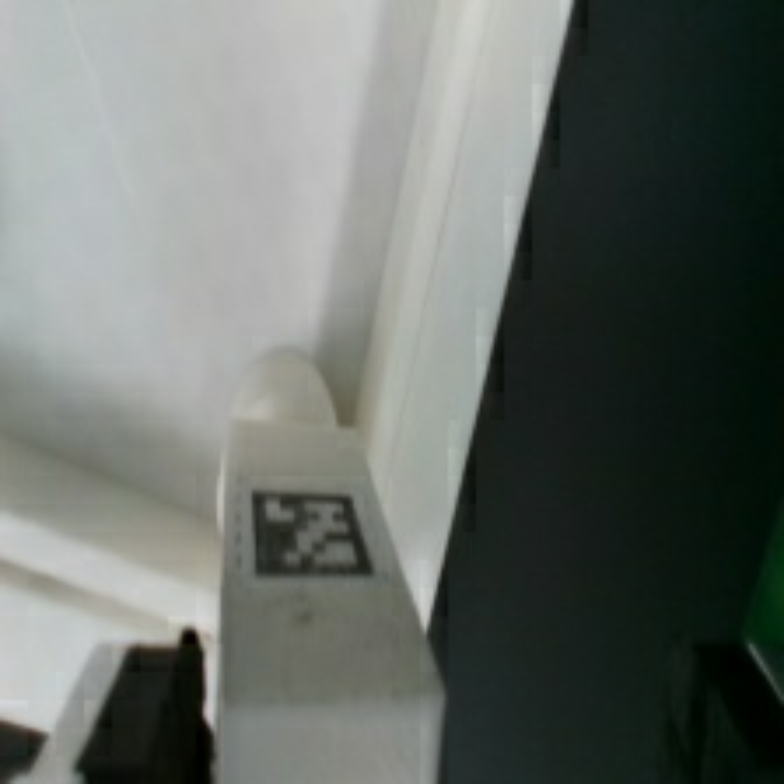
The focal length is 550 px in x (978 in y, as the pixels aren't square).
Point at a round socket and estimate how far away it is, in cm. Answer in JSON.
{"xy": [299, 379], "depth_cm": 15.8}
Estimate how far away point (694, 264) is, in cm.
19.6
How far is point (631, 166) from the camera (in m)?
0.184
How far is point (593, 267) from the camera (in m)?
0.187
